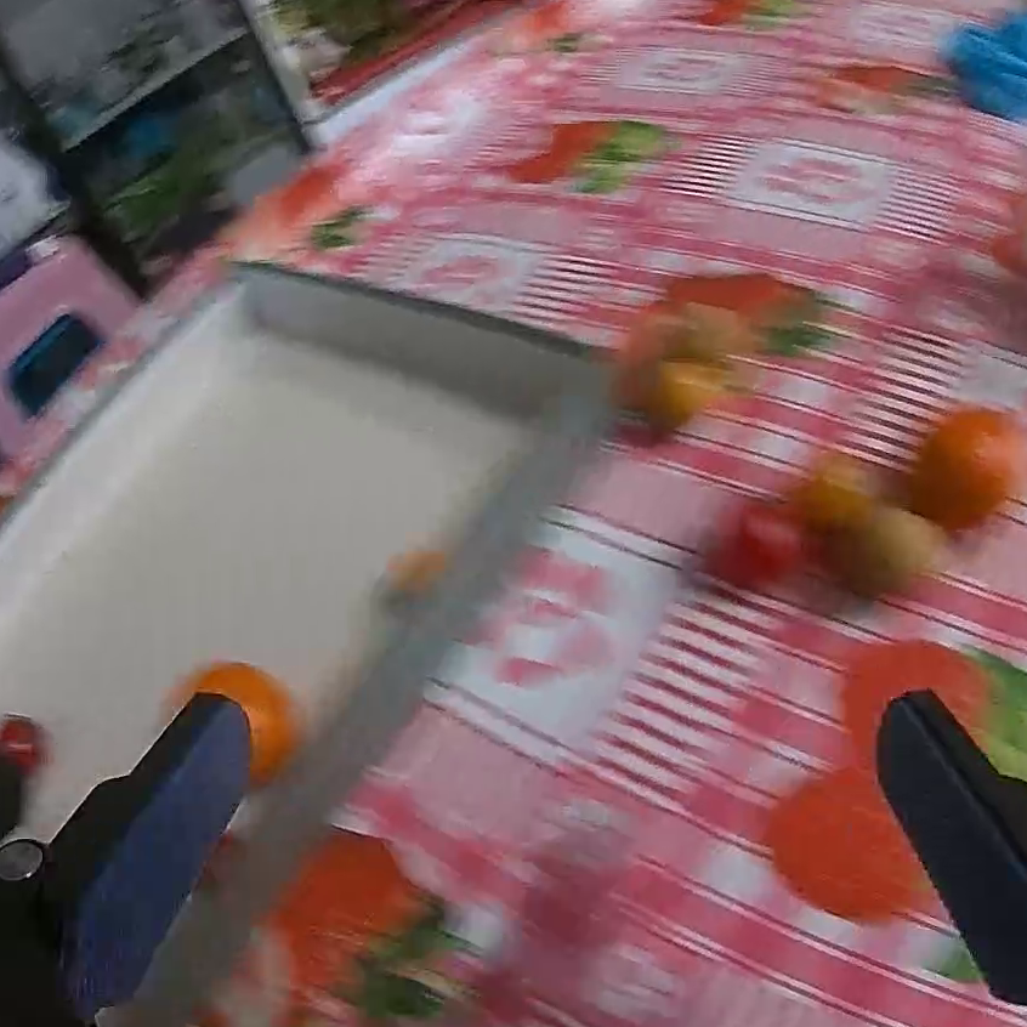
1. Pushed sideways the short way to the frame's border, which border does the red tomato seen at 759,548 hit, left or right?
right
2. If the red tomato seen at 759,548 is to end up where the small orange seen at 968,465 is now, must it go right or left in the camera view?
right
